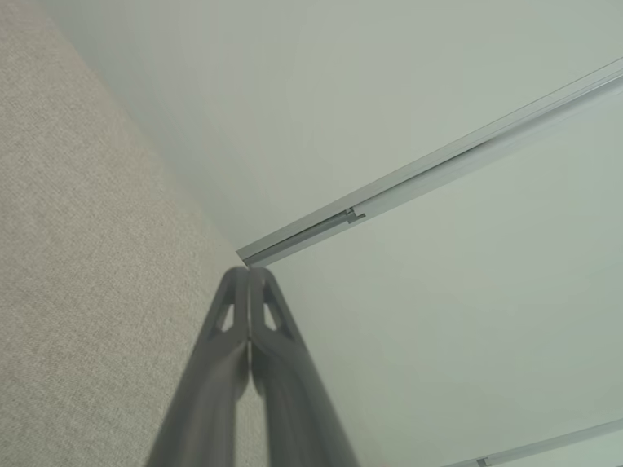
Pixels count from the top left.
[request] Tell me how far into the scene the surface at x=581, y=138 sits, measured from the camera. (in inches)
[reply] 28.5 inches
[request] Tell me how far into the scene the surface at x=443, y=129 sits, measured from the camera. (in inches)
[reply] 27.6 inches
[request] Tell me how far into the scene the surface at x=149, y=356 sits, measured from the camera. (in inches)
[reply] 9.1 inches
